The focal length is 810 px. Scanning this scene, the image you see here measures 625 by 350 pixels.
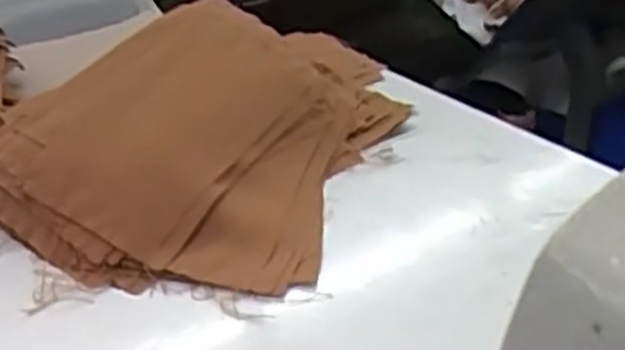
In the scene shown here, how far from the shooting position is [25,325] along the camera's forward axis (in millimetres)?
424

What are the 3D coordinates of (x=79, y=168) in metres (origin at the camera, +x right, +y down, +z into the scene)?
(-0.140, -0.004, 0.474)

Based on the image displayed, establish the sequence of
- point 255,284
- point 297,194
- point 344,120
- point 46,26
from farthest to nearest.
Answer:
point 46,26, point 344,120, point 297,194, point 255,284

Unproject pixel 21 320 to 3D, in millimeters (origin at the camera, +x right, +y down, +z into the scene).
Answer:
(-157, 79, 424)

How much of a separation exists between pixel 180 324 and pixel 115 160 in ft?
0.357

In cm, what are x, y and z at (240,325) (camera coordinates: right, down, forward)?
(-3.8, 7.9, 42.5)

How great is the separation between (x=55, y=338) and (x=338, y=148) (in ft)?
0.784

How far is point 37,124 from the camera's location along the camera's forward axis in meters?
0.494

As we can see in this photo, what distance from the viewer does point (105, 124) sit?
48.7 centimetres

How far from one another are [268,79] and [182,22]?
77 millimetres

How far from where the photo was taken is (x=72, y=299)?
43.3 centimetres

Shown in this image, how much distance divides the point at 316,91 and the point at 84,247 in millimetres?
206

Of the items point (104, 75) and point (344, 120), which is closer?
point (104, 75)

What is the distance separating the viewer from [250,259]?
0.459 m

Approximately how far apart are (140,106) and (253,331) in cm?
16.0

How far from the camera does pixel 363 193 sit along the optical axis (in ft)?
1.759

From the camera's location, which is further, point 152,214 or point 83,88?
point 83,88

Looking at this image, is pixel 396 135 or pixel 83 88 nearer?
pixel 83 88

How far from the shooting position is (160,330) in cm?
43.1

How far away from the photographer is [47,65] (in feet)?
2.813

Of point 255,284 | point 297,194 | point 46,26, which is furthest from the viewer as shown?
point 46,26

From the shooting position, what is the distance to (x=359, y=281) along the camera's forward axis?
45.5cm

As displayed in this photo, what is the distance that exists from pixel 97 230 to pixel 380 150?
0.214 m
